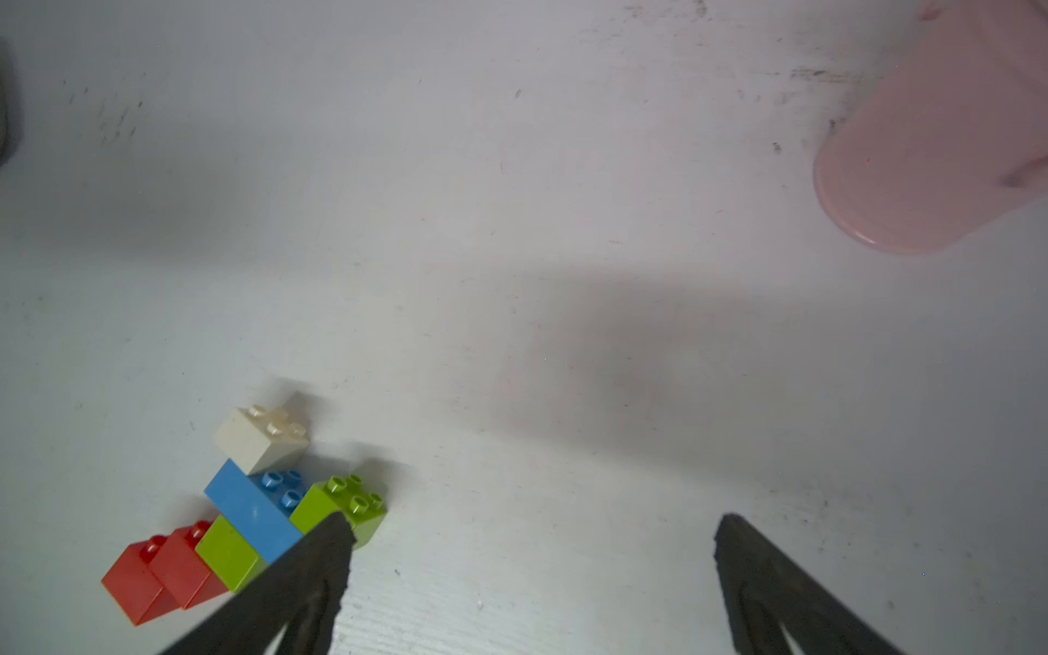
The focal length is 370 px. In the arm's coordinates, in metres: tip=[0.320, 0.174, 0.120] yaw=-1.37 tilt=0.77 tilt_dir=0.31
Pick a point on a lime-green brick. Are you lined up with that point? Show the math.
Lime-green brick: pixel (340, 494)
Going straight down, the gripper lands at: (546, 490)
Offset right in the image ≈ -0.103 m
Offset up in the image ≈ -0.001 m
Image right, in the arm's axes = (cos(yaw), sin(yaw)) = (cos(-1.37), sin(-1.37)) = (0.199, -0.980)
Image up, in the arm's axes = (-sin(yaw), cos(yaw)) = (0.980, 0.199)
Move = offset right × image right + offset up × image up = -0.103 × (0.199, -0.980) + (-0.001) × (0.980, 0.199) = (-0.021, 0.101) m
Target = tip + move = (0.320, 0.174) + (-0.021, 0.101) = (0.299, 0.275) m
Length of the move = √((-0.021)² + 0.101²) = 0.103 m
Lined up (within 0.02 m)? 0.103 ≥ 0.02, so no
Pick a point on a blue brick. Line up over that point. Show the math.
Blue brick: pixel (256, 501)
Going straight down, the gripper lands at: (546, 490)
Offset right in the image ≈ -0.143 m
Offset up in the image ≈ -0.005 m
Image right, in the arm's axes = (cos(yaw), sin(yaw)) = (cos(-1.37), sin(-1.37)) = (0.199, -0.980)
Image up, in the arm's axes = (-sin(yaw), cos(yaw)) = (0.980, 0.199)
Move = offset right × image right + offset up × image up = -0.143 × (0.199, -0.980) + (-0.005) × (0.980, 0.199) = (-0.033, 0.139) m
Target = tip + move = (0.320, 0.174) + (-0.033, 0.139) = (0.287, 0.313) m
Length of the move = √((-0.033)² + 0.139²) = 0.143 m
Lined up to begin with (within 0.02 m)? 0.143 ≥ 0.02, so no
